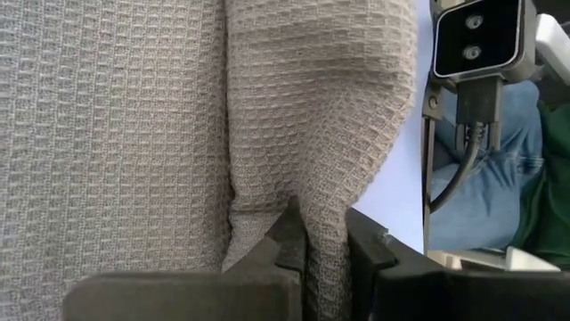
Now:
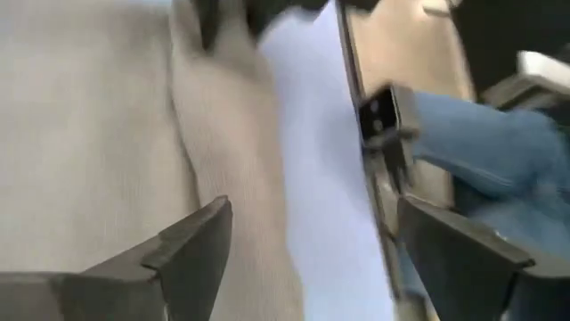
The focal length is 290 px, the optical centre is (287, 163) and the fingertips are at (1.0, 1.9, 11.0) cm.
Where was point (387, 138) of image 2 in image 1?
[476, 73]
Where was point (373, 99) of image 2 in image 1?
[475, 11]
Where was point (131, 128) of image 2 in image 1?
out of view
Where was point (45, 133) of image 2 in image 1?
out of view
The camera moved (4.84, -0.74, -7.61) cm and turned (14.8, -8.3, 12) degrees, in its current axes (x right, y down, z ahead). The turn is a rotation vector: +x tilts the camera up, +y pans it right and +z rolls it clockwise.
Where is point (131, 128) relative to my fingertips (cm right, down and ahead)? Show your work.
Same point in image 1: out of view, so can't triangulate
Depth ~ 18.8 cm
Right of the camera = (x - centre x) * depth / focal length = (131 - 287) * 18.8 / 290 = -10.1 cm
Down from the camera = (y - centre y) * depth / focal length = (128 - 163) * 18.8 / 290 = -2.3 cm
Offset = (right, down, depth) - fingertips = (-10.1, -2.3, 18.8) - (1.0, 1.9, 11.0) = (-11.1, -4.2, 7.8) cm
Would the fingertips close on that exact spot? no
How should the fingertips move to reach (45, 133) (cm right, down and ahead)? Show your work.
Same point in image 1: out of view, so can't triangulate
Depth ~ 16.8 cm
Right of the camera ~ -14.2 cm
Down from the camera ~ -1.8 cm
Offset = (right, down, depth) - fingertips = (-14.2, -1.8, 16.8) - (1.0, 1.9, 11.0) = (-15.2, -3.7, 5.8) cm
Would the fingertips close on that exact spot? no
